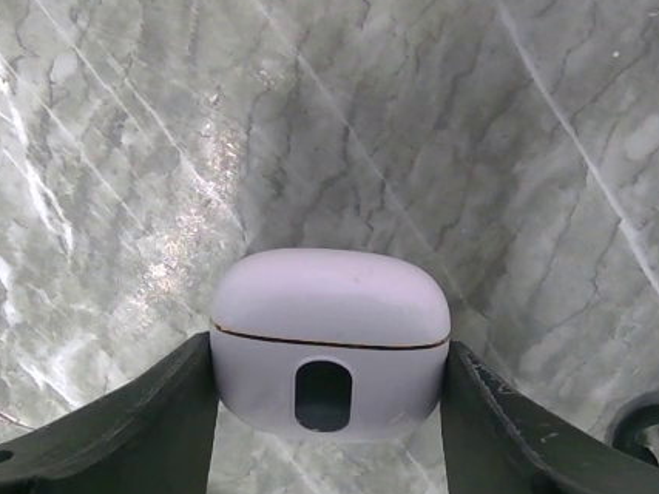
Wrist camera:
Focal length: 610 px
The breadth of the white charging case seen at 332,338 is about 2 inches.
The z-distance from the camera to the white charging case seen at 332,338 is 5 inches.
